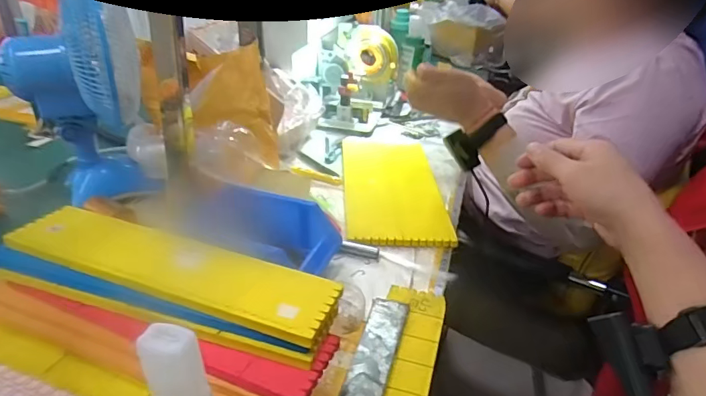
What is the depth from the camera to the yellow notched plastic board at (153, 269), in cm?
45.6
